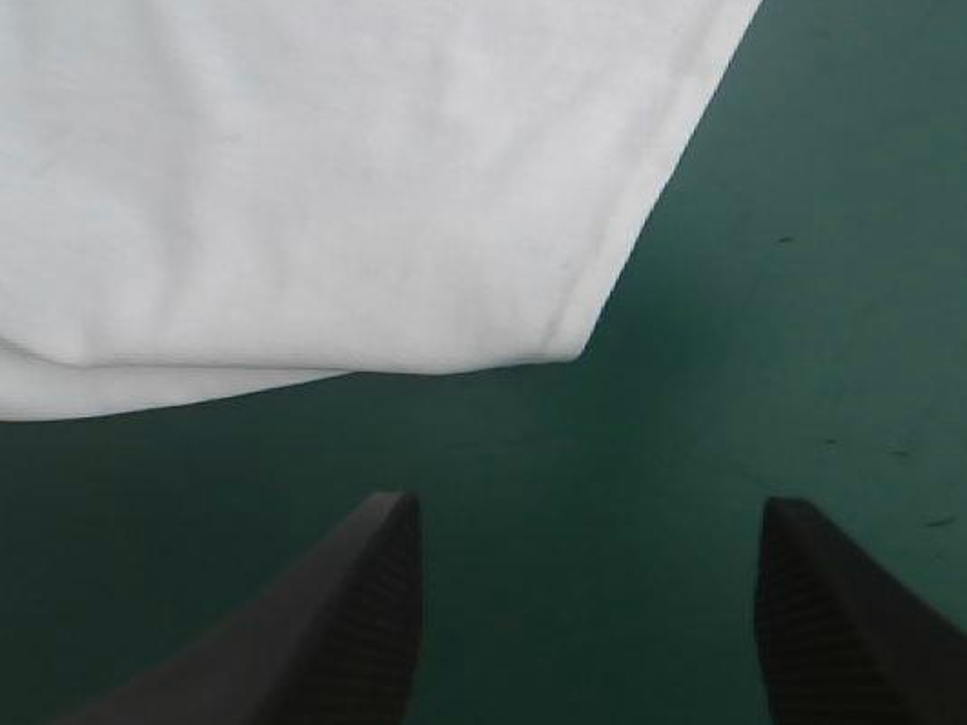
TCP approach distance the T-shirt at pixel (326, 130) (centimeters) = 14
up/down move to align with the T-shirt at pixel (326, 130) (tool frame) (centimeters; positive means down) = -4
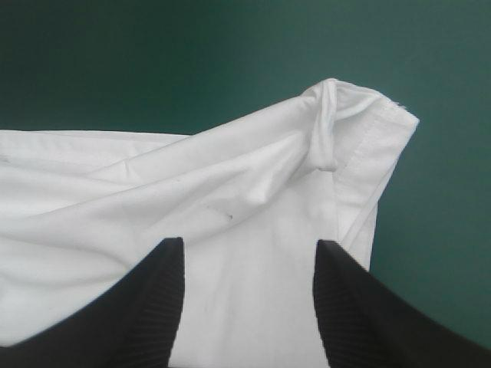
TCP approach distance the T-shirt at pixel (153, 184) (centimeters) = 14
